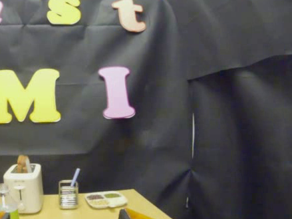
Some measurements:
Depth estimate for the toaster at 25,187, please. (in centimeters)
Measured from the camera, the toaster at 25,187 is 55.6 cm away.
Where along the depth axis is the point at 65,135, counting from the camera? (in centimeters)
The point at 65,135 is at a depth of 92.6 cm.
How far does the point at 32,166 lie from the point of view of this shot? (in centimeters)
Along the camera's viewing axis, the point at 32,166 is 71.7 cm out.
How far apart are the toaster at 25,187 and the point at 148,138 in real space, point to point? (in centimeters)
The straight-line distance between the toaster at 25,187 and the point at 148,138 is 67.7 cm.
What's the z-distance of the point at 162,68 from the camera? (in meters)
The distance between the lens and the point at 162,68 is 1.192 m.
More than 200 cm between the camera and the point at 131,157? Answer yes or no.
No
